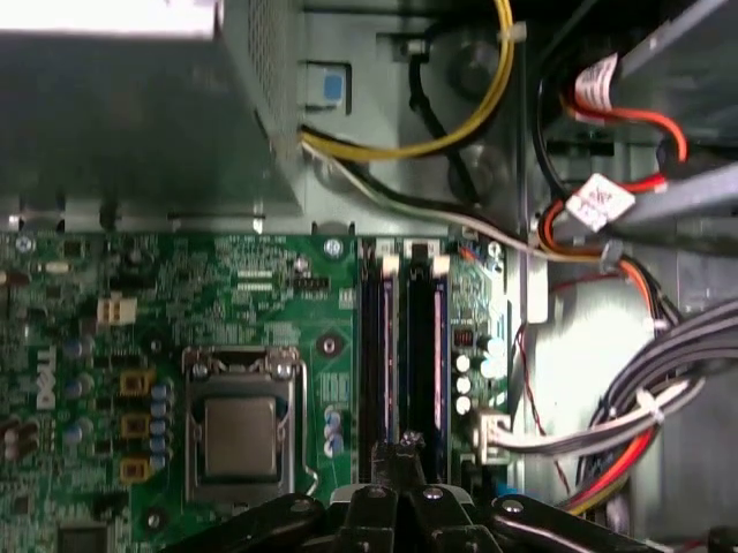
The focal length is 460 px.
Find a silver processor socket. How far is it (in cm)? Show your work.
Position in the image: (241, 438)
Endpoints: (240, 398), (240, 478)
Size in pixels = 478 − 398 = 80 px
True size ≈ 3.4 cm
Distance from the camera = focal length × true size ÷ size in pixels = 460 × 3.4 ÷ 80 = 19.6 cm
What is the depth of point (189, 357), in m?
0.195
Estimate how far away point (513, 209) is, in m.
0.219
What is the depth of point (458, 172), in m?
0.218
